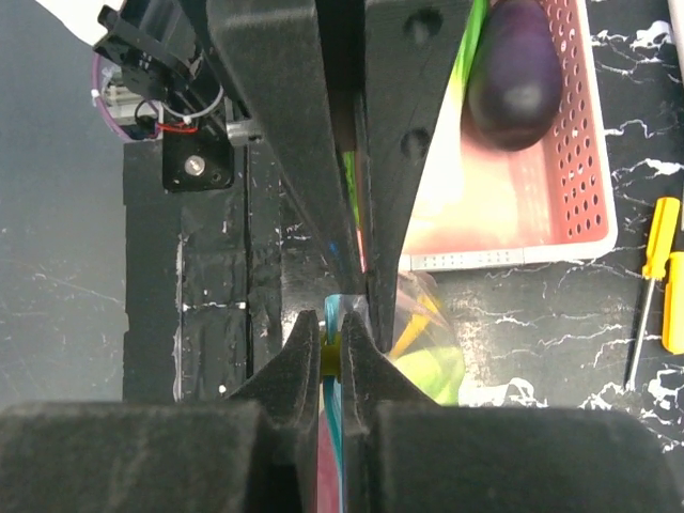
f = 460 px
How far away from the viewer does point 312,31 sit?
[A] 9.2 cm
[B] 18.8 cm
[A] 9.2 cm
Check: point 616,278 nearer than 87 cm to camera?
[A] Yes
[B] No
[A] Yes
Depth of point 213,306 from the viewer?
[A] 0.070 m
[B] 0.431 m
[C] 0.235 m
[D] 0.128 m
[B] 0.431 m
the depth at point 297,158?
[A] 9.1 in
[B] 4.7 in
[B] 4.7 in
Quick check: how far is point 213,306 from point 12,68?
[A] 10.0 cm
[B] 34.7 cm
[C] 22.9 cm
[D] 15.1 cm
[B] 34.7 cm
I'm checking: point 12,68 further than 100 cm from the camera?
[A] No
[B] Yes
[A] No
